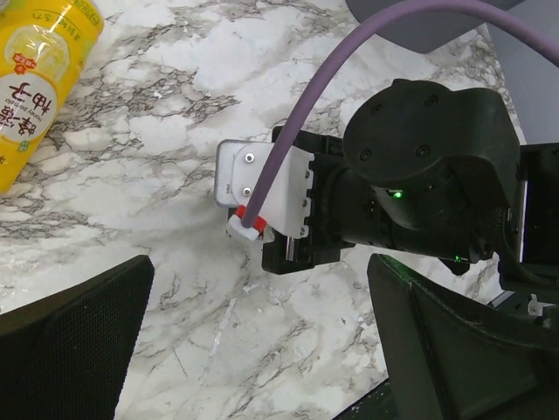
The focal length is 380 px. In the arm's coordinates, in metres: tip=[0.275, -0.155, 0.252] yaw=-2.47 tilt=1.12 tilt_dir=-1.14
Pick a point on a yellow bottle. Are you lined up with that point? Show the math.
Yellow bottle: at (28, 63)
Going straight down, the gripper lands at: (153, 277)
Error right in the image ~ -0.112 m
Error up in the image ~ 0.155 m
Image right, in the arm's axes = (cos(yaw), sin(yaw)) = (cos(-2.47), sin(-2.47)) = (-0.783, -0.622)
Image up, in the arm's axes = (-sin(yaw), cos(yaw)) = (0.622, -0.783)
Move = error right * image right + error up * image up = -0.112 * (-0.783, -0.622) + 0.155 * (0.622, -0.783) = (0.184, -0.052) m
New position = tip + move = (0.275, -0.155) + (0.184, -0.052) = (0.459, -0.207) m
Length of the move = sqrt(0.184**2 + (-0.052)**2) = 0.191 m
Lined up (within 0.02 m)? 0.191 >= 0.02, so no
